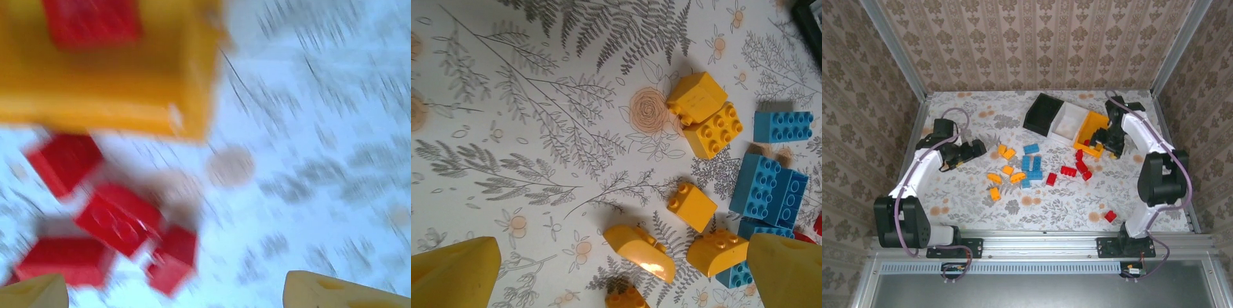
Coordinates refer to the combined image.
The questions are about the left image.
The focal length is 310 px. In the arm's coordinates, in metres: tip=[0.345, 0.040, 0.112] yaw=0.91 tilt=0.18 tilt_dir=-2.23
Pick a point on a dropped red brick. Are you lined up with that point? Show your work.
Dropped red brick: pixel (87, 14)
Spot straight below the gripper: (202, 158)
Gap right in the picture ≈ -0.051 m
Gap up in the picture ≈ 0.077 m
Picture right, in the arm's axes = (cos(yaw), sin(yaw)) = (cos(0.91), sin(0.91)) = (0.614, 0.790)
Picture up, in the arm's axes = (-sin(yaw), cos(yaw)) = (-0.790, 0.614)
Move = gap right × picture right + gap up × picture up = -0.051 × (0.614, 0.790) + 0.077 × (-0.790, 0.614) = (-0.092, 0.007) m
Goal = tip + move = (0.345, 0.040) + (-0.092, 0.007) = (0.253, 0.047) m
Length of the move = √((-0.092)² + 0.007²) = 0.092 m
Lined up (within 0.02 m)? 0.092 ≥ 0.02, so no
